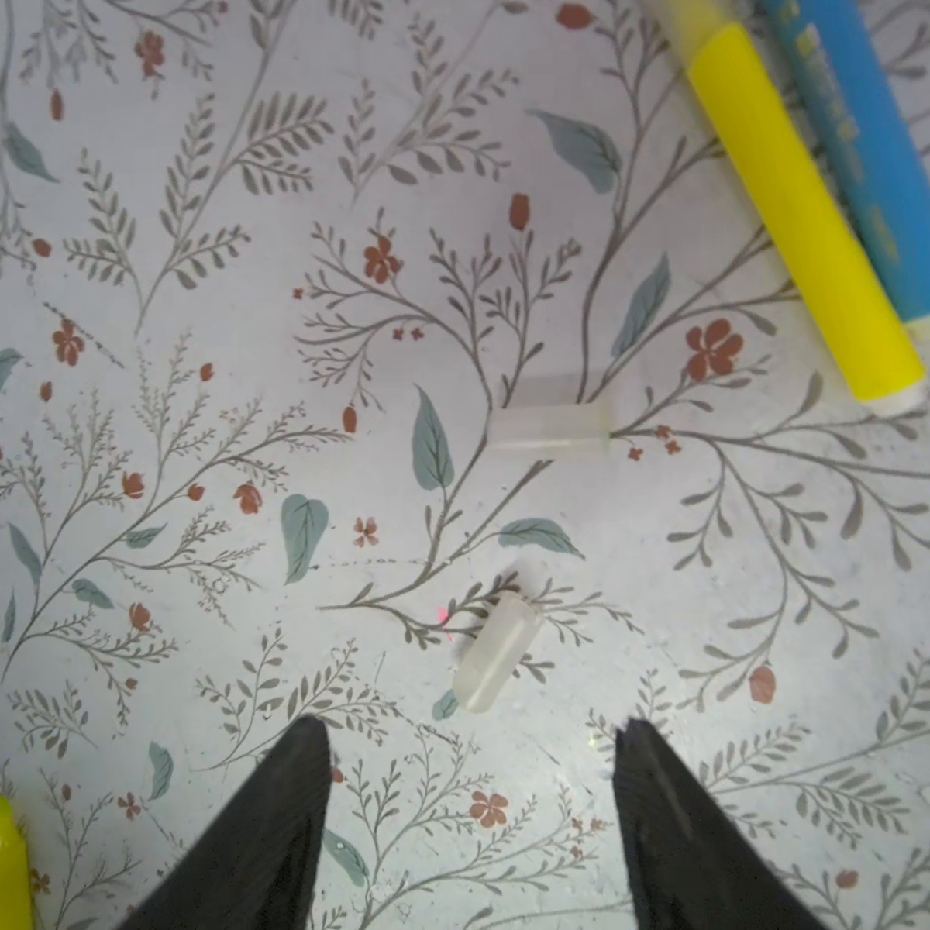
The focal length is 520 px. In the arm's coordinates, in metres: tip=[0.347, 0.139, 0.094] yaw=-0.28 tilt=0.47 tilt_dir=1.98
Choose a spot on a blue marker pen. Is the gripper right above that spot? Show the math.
Blue marker pen: at (869, 161)
Spot straight below the gripper: (552, 593)
Error right in the picture: about 0.076 m
Error up in the picture: about 0.113 m
Picture right, in the arm's axes = (cos(yaw), sin(yaw)) = (cos(-0.28), sin(-0.28)) = (0.961, -0.276)
Picture up, in the arm's axes = (-sin(yaw), cos(yaw)) = (0.276, 0.961)
Move = error right * picture right + error up * picture up = 0.076 * (0.961, -0.276) + 0.113 * (0.276, 0.961) = (0.104, 0.088) m
New position = tip + move = (0.347, 0.139) + (0.104, 0.088) = (0.451, 0.227) m
Distance to move = sqrt(0.104^2 + 0.088^2) = 0.136 m
Lined up (within 0.02 m)? 0.136 >= 0.02, so no
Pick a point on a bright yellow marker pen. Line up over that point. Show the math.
Bright yellow marker pen: at (797, 218)
Spot straight below the gripper: (552, 593)
Error right in the picture: about 0.062 m
Error up in the picture: about 0.103 m
Picture right, in the arm's axes = (cos(yaw), sin(yaw)) = (cos(-0.28), sin(-0.28)) = (0.961, -0.276)
Picture up, in the arm's axes = (-sin(yaw), cos(yaw)) = (0.276, 0.961)
Move = error right * picture right + error up * picture up = 0.062 * (0.961, -0.276) + 0.103 * (0.276, 0.961) = (0.088, 0.082) m
New position = tip + move = (0.347, 0.139) + (0.088, 0.082) = (0.435, 0.221) m
Distance to move = sqrt(0.088^2 + 0.082^2) = 0.120 m
Lined up before the move (within 0.02 m)? 0.120 >= 0.02, so no
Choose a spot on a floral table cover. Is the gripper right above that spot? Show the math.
Floral table cover: at (55, 484)
Spot straight below the gripper: (552, 593)
Error right in the picture: about -0.217 m
Error up in the picture: about 0.024 m
Picture right, in the arm's axes = (cos(yaw), sin(yaw)) = (cos(-0.28), sin(-0.28)) = (0.961, -0.276)
Picture up, in the arm's axes = (-sin(yaw), cos(yaw)) = (0.276, 0.961)
Move = error right * picture right + error up * picture up = -0.217 * (0.961, -0.276) + 0.024 * (0.276, 0.961) = (-0.202, 0.083) m
New position = tip + move = (0.347, 0.139) + (-0.202, 0.083) = (0.145, 0.222) m
Distance to move = sqrt((-0.202)^2 + 0.083^2) = 0.218 m
Lined up (within 0.02 m)? 0.218 >= 0.02, so no
